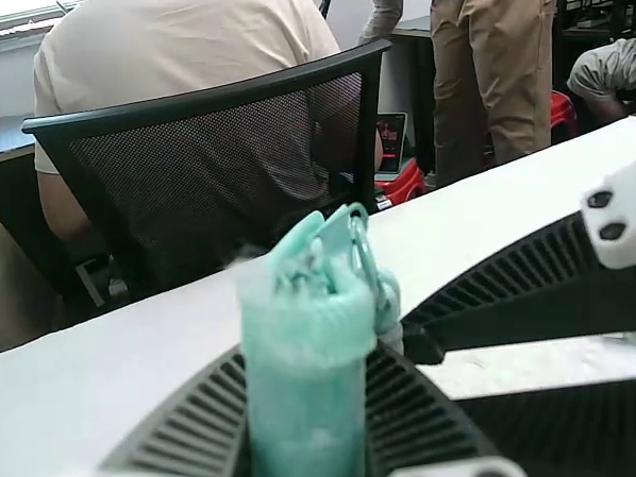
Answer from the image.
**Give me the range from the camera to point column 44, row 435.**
approximately 15.3in

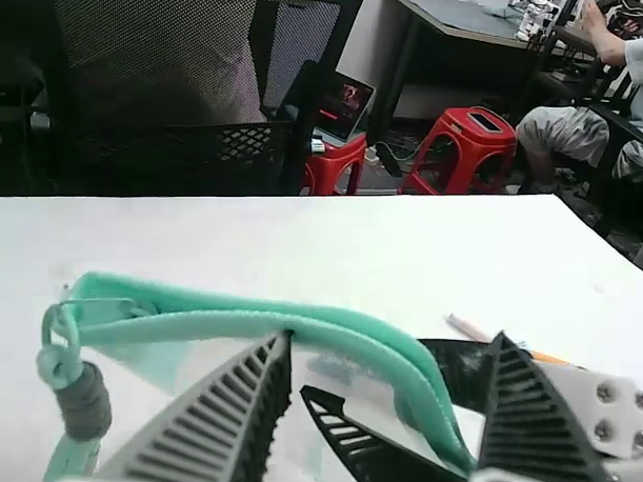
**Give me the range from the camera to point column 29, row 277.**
approximately 16.7in

